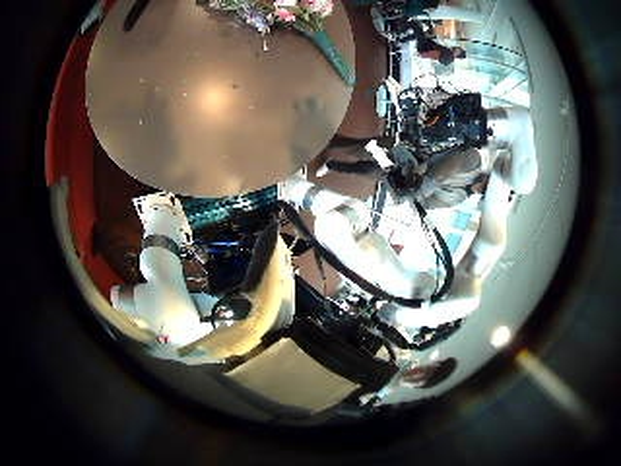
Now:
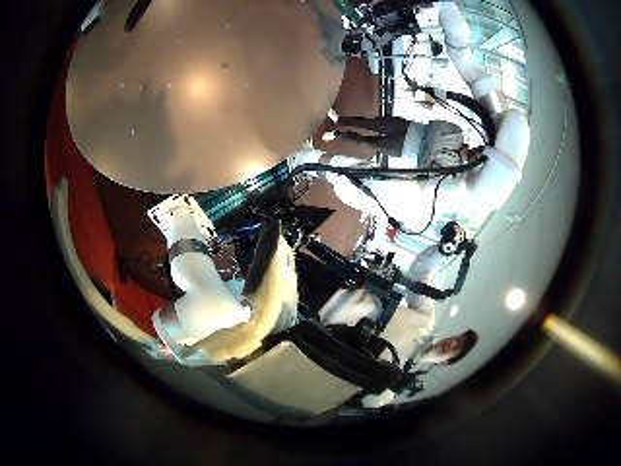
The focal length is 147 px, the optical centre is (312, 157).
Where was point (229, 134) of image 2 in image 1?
[225, 150]
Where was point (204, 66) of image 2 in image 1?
[216, 83]
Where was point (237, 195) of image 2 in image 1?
[221, 209]
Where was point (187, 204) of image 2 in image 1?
[172, 204]
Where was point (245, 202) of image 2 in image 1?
[227, 218]
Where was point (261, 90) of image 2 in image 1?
[263, 115]
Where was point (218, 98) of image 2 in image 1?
[222, 114]
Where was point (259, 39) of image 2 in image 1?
[270, 68]
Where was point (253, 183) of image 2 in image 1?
[240, 201]
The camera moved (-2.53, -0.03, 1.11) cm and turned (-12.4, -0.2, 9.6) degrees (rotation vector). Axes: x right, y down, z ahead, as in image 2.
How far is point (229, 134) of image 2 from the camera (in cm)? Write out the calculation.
In image 1: (225, 150)
Lens distortion: too large to triangulate
Estimated depth ≈ 29.3 cm
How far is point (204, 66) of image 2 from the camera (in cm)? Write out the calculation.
In image 1: (216, 83)
Lens distortion: too large to triangulate
Estimated depth ≈ 21.3 cm
